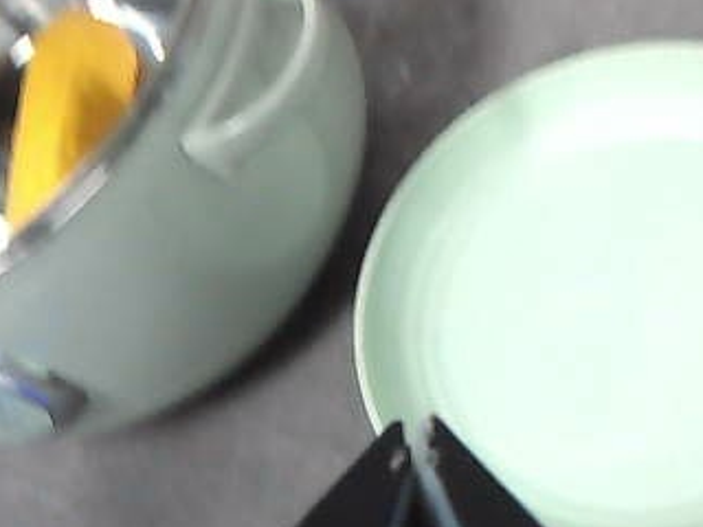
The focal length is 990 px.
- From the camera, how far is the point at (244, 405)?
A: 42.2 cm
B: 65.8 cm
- A
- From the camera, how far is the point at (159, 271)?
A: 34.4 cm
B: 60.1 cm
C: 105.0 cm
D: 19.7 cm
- A
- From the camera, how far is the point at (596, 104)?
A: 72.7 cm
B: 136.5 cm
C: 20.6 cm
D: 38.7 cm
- D
